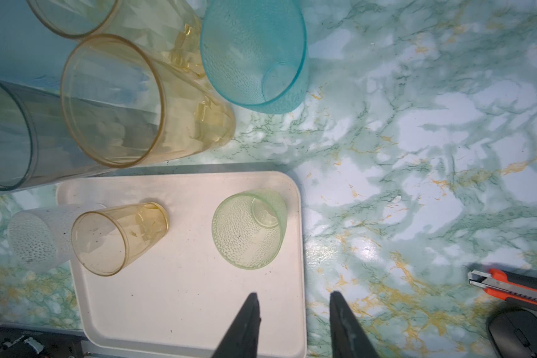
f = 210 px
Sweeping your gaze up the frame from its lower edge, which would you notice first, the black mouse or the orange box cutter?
The black mouse

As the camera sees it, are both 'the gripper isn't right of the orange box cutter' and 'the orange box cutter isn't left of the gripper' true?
Yes

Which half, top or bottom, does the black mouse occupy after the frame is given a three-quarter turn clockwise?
Top

